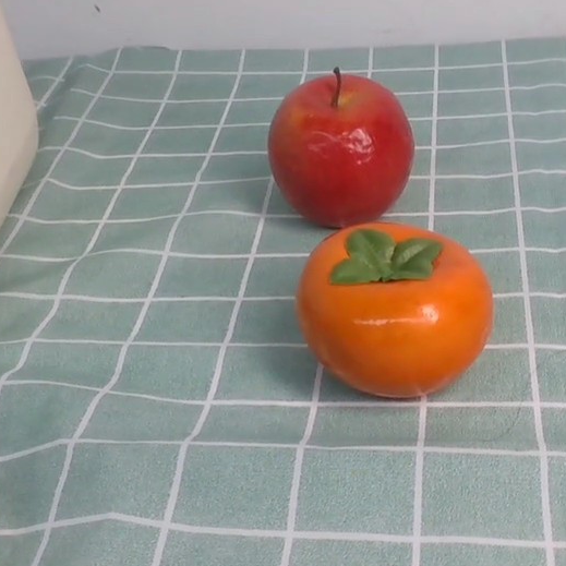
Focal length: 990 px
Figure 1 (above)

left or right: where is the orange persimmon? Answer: right
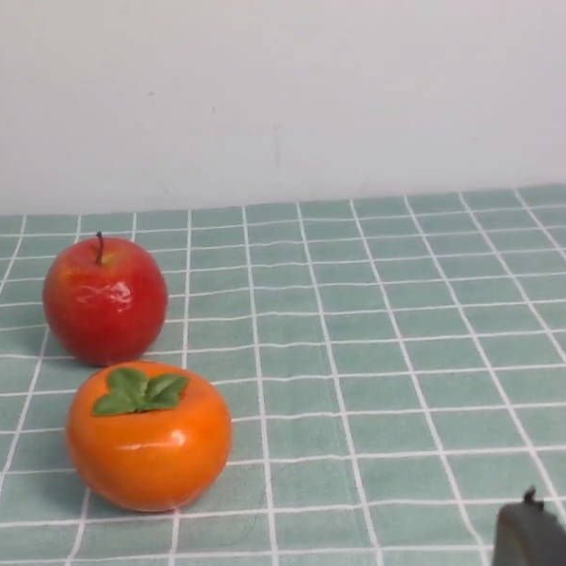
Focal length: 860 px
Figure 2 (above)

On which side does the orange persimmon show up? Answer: left
